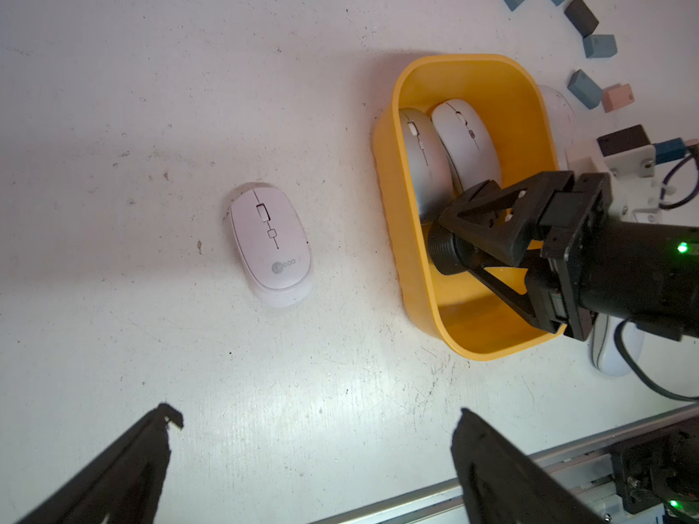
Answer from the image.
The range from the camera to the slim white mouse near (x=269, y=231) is 246 mm.
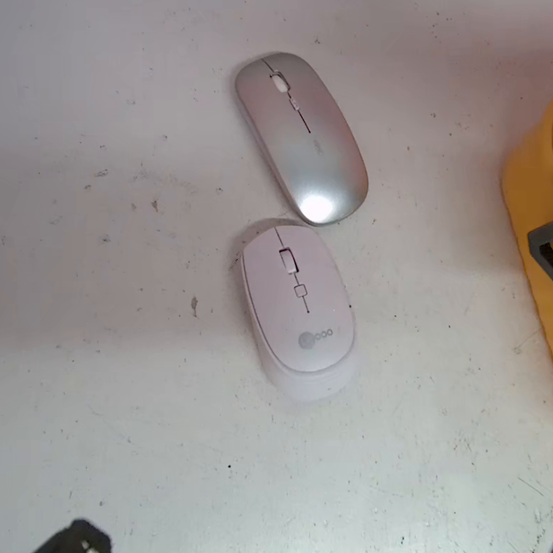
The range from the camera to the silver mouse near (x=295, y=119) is 309 mm.
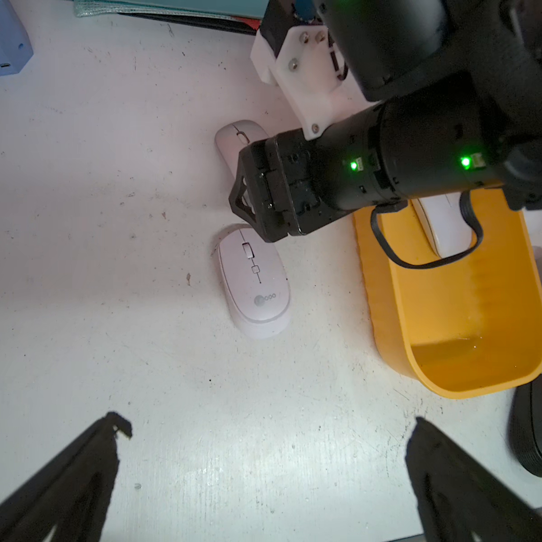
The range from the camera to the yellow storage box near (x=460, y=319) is 341 mm.
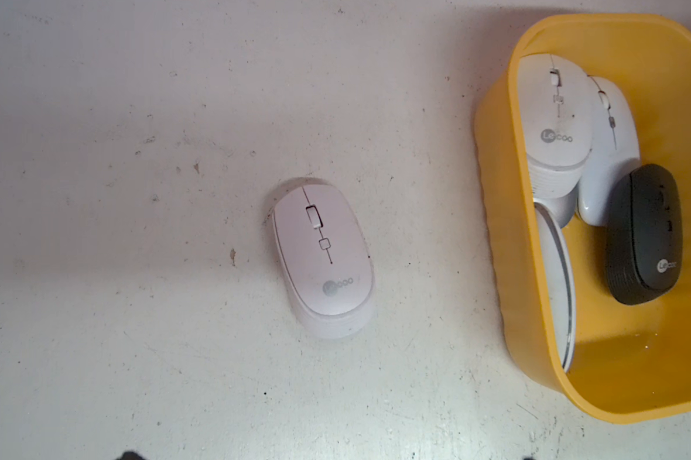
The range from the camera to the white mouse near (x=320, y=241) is 255 mm.
